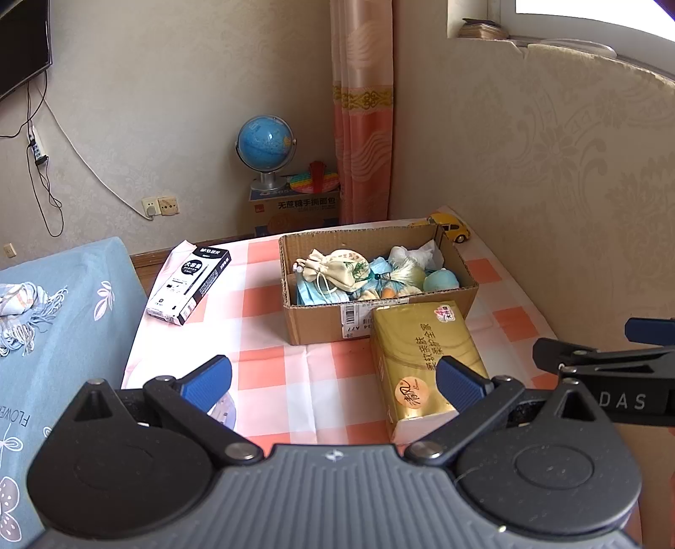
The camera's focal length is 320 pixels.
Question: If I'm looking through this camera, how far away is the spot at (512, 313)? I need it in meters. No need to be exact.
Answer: 0.39 meters

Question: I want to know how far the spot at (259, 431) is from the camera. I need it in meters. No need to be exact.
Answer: 0.29 meters

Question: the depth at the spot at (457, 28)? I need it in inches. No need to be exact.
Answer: 17 inches

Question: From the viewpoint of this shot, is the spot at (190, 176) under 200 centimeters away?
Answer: yes

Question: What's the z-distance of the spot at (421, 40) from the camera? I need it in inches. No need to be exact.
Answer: 22 inches

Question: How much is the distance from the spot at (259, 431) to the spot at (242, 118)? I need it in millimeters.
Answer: 1168 millimeters

